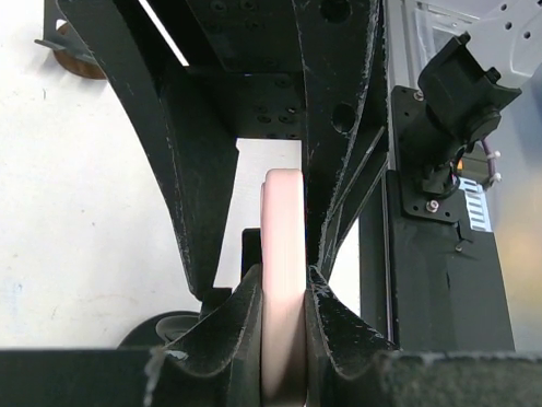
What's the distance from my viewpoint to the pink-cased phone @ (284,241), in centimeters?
12.1 centimeters

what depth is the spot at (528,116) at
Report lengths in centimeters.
62.0 centimeters

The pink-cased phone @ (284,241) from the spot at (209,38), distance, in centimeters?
8.2 centimeters

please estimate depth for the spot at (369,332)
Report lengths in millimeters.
87 millimeters

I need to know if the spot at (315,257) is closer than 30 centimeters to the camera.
yes

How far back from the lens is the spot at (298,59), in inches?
6.3 inches

